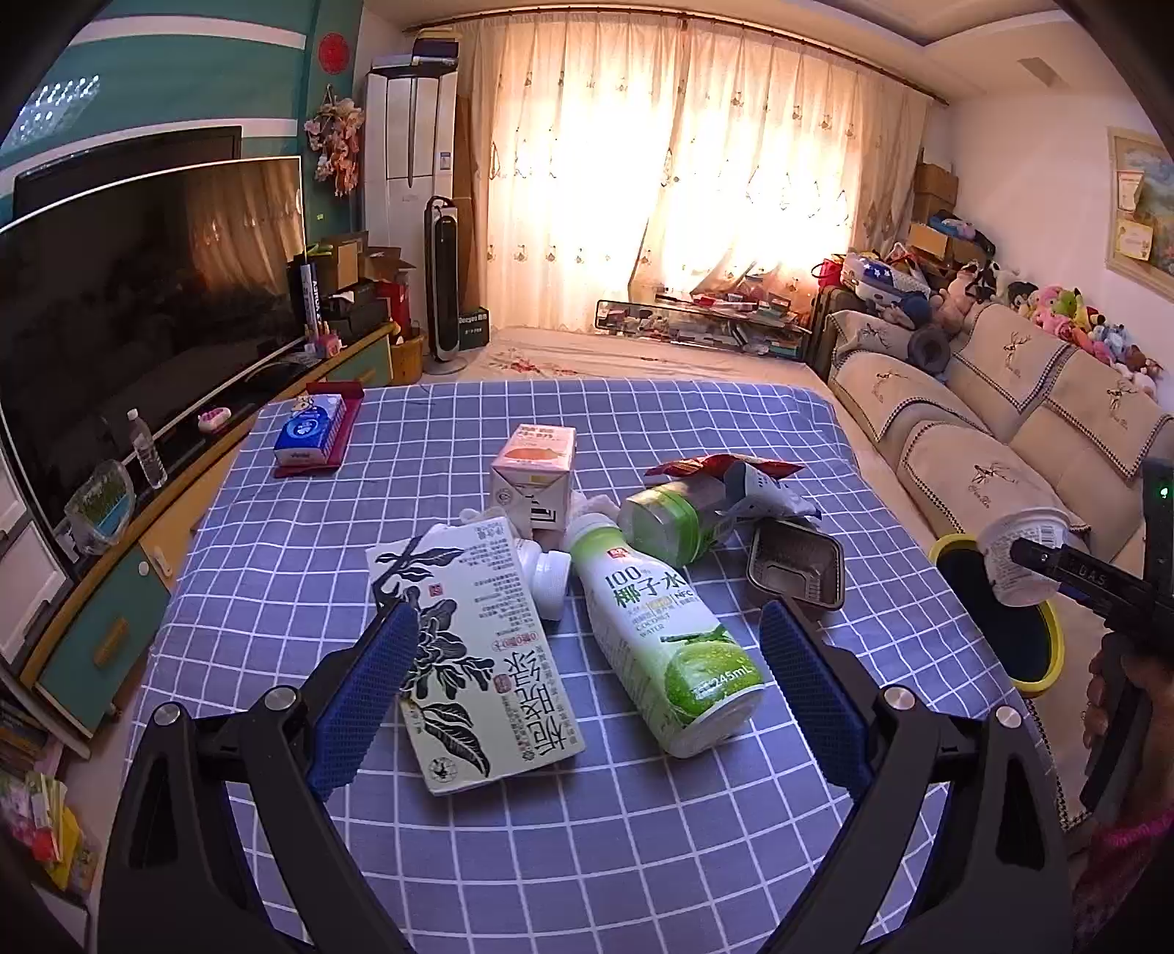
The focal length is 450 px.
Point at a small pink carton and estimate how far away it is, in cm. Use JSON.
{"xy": [534, 474], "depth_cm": 26.6}
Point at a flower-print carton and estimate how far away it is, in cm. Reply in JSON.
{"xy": [478, 654], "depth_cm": 18.1}
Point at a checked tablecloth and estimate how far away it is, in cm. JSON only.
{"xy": [661, 845], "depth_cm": 15.4}
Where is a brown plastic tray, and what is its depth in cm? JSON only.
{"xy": [797, 573], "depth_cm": 29.6}
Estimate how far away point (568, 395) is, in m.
0.459
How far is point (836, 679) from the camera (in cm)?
7.2
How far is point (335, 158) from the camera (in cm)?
152.0
